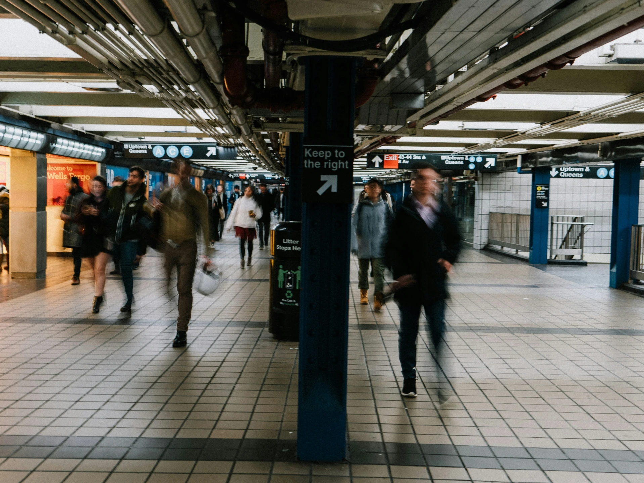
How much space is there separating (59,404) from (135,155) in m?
9.00

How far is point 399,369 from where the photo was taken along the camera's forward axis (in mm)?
5433

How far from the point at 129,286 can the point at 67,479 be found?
4740 millimetres

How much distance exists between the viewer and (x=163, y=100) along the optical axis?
6.22 metres

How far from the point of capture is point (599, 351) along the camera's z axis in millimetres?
6285

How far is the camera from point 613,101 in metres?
7.30

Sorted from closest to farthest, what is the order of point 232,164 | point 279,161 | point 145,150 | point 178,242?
point 178,242 → point 145,150 → point 279,161 → point 232,164

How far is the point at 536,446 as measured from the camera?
12.3ft

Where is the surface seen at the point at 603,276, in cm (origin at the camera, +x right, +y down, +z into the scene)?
(642, 80, 1335)

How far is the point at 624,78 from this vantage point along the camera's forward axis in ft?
22.0

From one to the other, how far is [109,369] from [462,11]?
4112 mm

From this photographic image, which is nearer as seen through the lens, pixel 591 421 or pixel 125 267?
pixel 591 421

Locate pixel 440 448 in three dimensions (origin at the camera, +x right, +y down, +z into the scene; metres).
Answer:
(0.75, 1.31, 3.69)

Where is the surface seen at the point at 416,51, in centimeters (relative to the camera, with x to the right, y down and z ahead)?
(66, -134, 411)

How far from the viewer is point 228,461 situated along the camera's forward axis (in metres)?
3.41

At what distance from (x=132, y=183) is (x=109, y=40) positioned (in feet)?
11.4

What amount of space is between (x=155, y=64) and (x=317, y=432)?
3221 mm

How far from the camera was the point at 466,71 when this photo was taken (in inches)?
189

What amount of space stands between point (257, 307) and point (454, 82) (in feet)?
14.8

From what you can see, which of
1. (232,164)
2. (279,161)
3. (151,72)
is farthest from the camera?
(232,164)

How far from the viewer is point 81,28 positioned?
3592mm

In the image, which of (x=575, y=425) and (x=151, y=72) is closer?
(x=575, y=425)

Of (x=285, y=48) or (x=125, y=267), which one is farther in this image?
(x=125, y=267)
